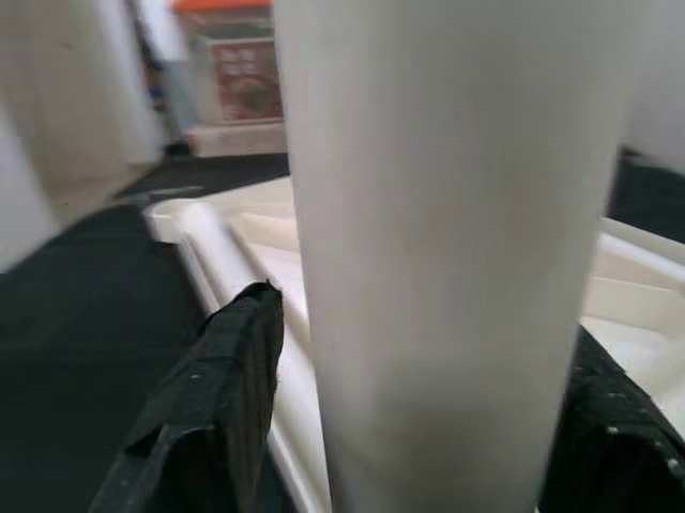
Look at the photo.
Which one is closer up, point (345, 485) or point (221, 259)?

Point (345, 485)

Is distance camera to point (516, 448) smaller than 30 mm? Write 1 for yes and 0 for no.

0

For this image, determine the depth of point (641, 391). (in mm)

Around 65 mm

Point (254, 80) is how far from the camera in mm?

Around 957 mm

